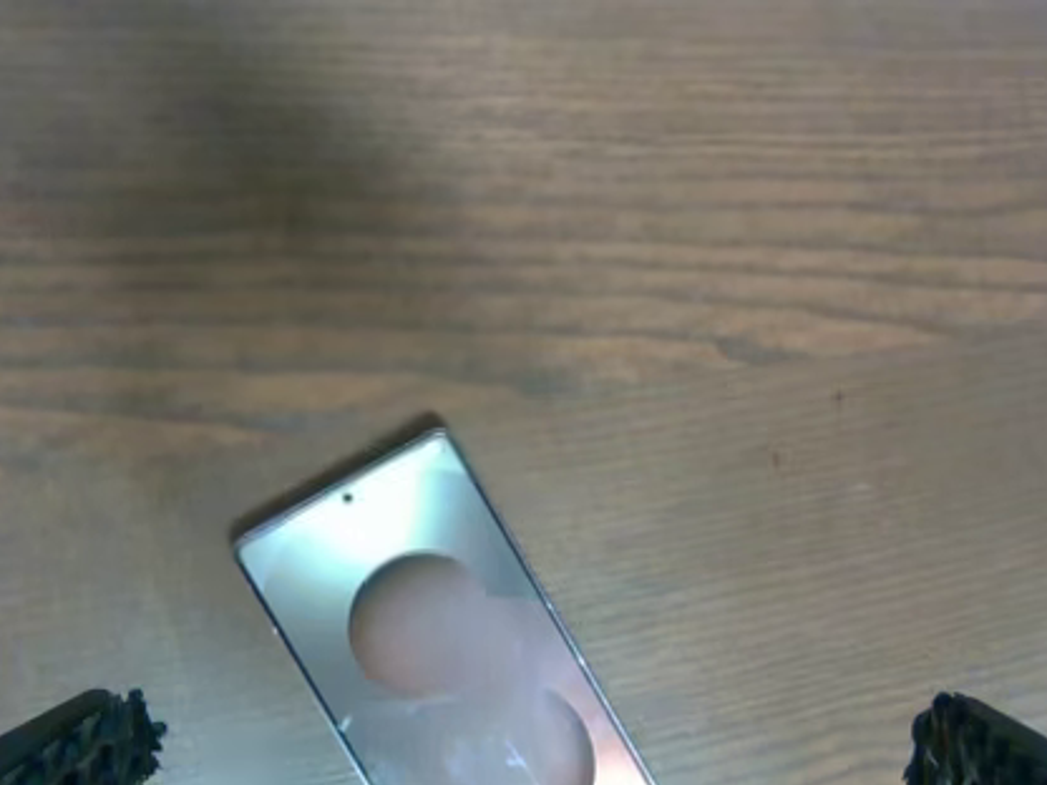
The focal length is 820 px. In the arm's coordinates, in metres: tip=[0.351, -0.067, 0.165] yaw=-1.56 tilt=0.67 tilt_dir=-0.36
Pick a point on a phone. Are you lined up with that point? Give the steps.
Phone: at (464, 665)
Going straight down, the gripper lands at: (378, 646)
Offset right in the image: about 0.027 m
Offset up in the image: about -0.006 m
Image right, in the arm's axes = (cos(yaw), sin(yaw)) = (cos(-1.56), sin(-1.56)) = (0.011, -1.000)
Image up, in the arm's axes = (-sin(yaw), cos(yaw)) = (1.000, 0.011)
Move = offset right * image right + offset up * image up = 0.027 * (0.011, -1.000) + (-0.006) * (1.000, 0.011) = (-0.006, -0.027) m
Target = tip + move = (0.351, -0.067) + (-0.006, -0.027) = (0.345, -0.094) m
Distance to move = sqrt((-0.006)^2 + (-0.027)^2) = 0.028 m
Lined up (within 0.02 m)? 0.028 >= 0.02, so no
